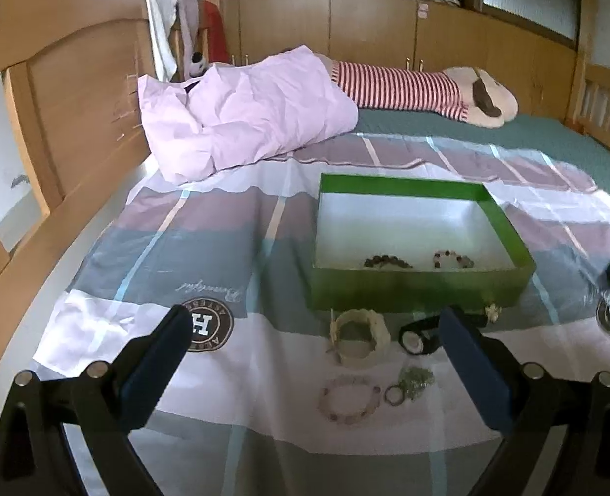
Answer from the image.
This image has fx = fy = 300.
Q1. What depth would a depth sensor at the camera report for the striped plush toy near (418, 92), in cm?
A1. Around 95.9 centimetres.

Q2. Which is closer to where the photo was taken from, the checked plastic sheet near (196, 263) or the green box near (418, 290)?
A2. The green box is closest.

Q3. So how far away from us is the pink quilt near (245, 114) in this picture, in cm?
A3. I'd say 61.2 centimetres.

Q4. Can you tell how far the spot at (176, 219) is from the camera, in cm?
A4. The camera is 48.5 centimetres from the spot at (176, 219).

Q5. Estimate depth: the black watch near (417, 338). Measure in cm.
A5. Roughly 30.2 centimetres from the viewpoint.

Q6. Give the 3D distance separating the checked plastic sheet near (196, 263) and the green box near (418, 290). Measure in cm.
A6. About 29.1 centimetres apart.

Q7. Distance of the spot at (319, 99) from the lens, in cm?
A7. It's roughly 68.8 centimetres from the lens.

